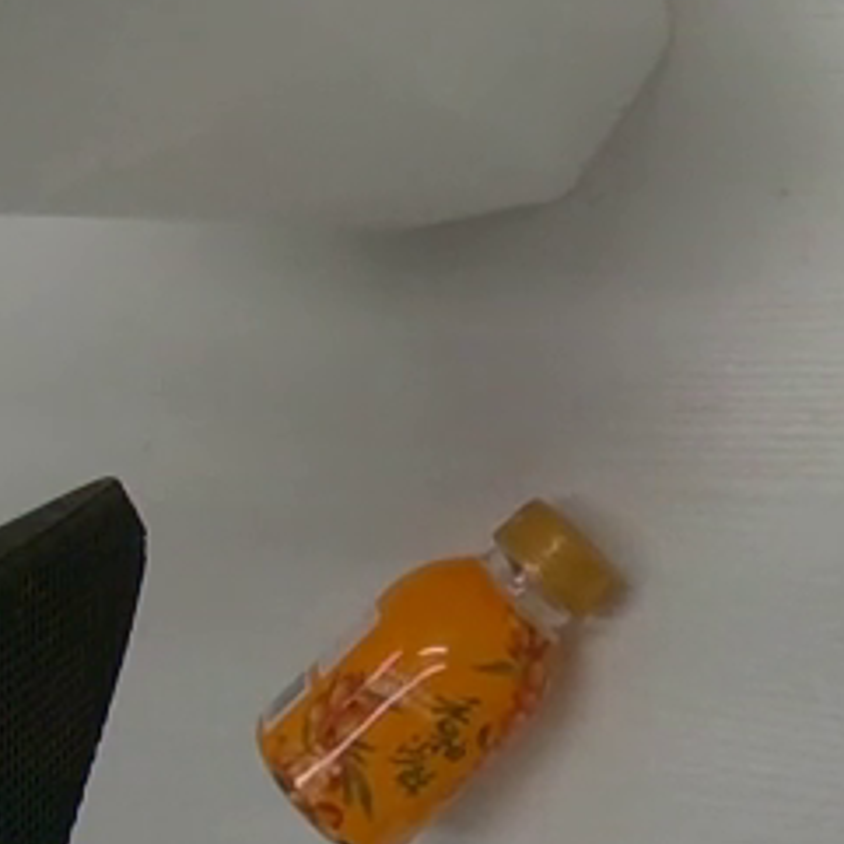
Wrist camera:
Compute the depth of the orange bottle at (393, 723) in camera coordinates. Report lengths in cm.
Looks like 41.5 centimeters.
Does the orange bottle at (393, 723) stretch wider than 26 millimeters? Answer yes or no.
Yes.
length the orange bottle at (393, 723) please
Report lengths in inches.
Best guess, 4.7 inches.
